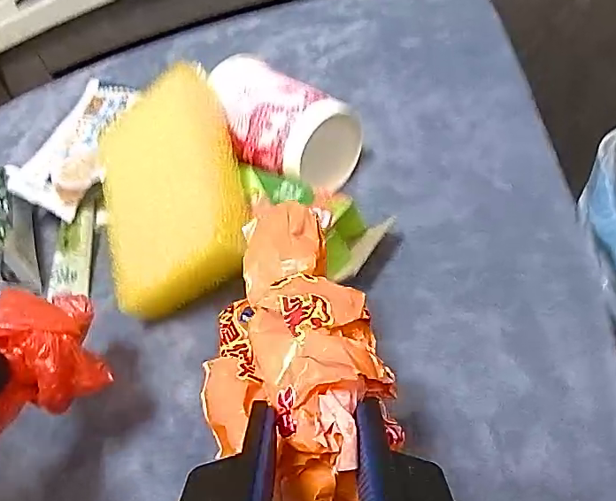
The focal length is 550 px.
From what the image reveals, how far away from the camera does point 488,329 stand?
222mm

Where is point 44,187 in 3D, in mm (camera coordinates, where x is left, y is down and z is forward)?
(187, -47, 358)

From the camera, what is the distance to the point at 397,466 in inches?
3.63

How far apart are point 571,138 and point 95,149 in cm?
78.4

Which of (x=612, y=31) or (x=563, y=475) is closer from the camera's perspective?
(x=563, y=475)

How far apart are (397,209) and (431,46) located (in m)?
0.183

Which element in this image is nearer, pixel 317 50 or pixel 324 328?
pixel 324 328

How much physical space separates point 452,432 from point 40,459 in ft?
0.659

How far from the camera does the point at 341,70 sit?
405 mm

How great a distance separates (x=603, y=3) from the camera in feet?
2.183

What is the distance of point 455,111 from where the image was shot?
0.332 metres

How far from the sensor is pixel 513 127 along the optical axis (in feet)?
1.009

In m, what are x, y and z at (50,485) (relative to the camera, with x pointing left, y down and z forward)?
(0.127, 0.113, 0.230)

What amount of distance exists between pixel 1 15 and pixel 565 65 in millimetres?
959

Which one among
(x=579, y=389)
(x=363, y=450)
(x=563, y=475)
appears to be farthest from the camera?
(x=579, y=389)

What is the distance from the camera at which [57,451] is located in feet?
0.793

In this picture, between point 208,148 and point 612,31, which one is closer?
point 208,148

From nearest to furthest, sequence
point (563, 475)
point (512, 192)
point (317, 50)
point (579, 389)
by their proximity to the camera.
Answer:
point (563, 475) < point (579, 389) < point (512, 192) < point (317, 50)

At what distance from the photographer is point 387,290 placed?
0.251 m

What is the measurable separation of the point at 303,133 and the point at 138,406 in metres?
0.158

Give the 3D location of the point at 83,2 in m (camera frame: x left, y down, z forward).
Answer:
(0.336, -0.377, 0.719)

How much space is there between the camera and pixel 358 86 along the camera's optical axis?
38.3 cm

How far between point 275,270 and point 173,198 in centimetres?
12.0
